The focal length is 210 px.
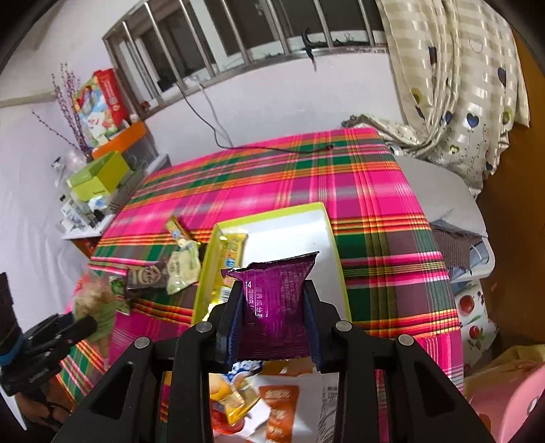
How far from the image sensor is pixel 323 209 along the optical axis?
0.259 meters

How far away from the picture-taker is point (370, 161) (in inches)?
13.83

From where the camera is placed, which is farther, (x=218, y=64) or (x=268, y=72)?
(x=218, y=64)

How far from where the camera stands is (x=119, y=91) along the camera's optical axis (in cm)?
57.6

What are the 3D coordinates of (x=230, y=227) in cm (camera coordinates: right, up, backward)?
(-5.8, 0.6, -28.8)

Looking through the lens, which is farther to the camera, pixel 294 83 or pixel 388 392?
pixel 294 83

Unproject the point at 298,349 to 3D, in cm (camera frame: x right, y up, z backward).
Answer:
(1.4, -6.3, -10.0)

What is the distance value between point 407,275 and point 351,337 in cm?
17.1

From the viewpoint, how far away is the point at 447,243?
424mm

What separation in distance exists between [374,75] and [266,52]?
14.49 inches

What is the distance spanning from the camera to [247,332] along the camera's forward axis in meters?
0.104

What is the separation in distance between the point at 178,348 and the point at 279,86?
0.740 m

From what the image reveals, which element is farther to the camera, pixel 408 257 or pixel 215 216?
pixel 215 216

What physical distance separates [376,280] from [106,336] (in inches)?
11.63

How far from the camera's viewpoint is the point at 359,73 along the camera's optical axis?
1.580 ft

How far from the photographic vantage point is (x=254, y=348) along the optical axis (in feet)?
0.331

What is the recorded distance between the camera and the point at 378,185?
0.301 meters

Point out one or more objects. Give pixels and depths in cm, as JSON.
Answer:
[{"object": "purple packet", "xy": [276, 303], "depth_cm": 10.9}, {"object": "yellow-rimmed box", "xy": [336, 252], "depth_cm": 20.9}]
